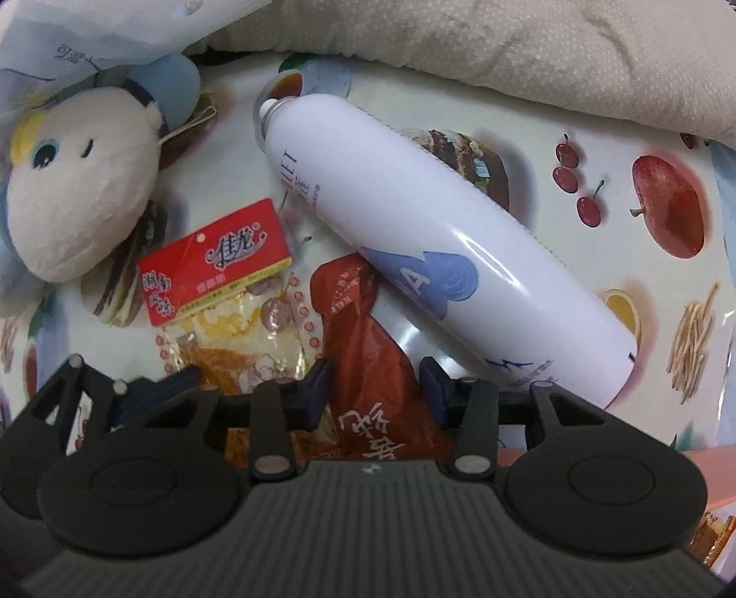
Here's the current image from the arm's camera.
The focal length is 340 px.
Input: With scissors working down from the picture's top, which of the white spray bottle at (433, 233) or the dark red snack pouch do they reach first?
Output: The white spray bottle
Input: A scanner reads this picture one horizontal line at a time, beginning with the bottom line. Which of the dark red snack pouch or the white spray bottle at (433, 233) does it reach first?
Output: The dark red snack pouch
